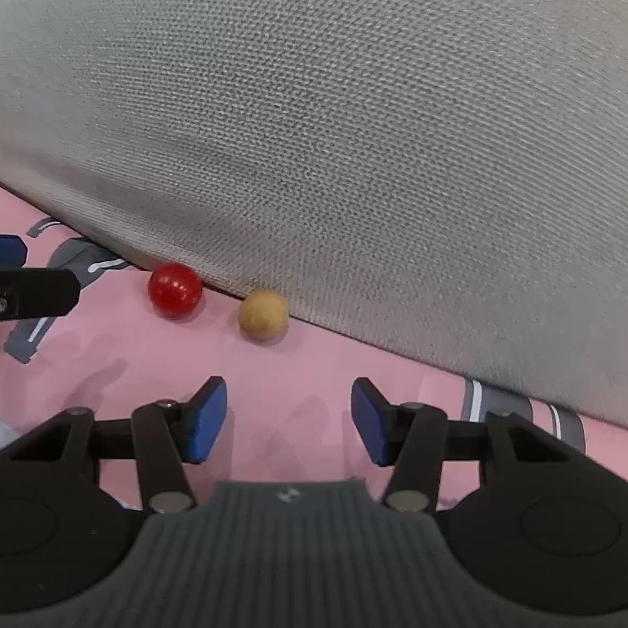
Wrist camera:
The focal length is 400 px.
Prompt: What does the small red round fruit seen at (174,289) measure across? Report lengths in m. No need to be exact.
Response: roughly 0.03 meters

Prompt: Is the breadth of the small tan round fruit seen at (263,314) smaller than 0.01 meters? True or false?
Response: false

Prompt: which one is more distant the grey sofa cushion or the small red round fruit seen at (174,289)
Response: the small red round fruit

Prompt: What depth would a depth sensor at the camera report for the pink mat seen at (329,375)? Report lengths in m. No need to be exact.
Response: roughly 0.20 meters

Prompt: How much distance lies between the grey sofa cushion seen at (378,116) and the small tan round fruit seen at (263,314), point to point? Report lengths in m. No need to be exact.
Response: roughly 0.11 meters

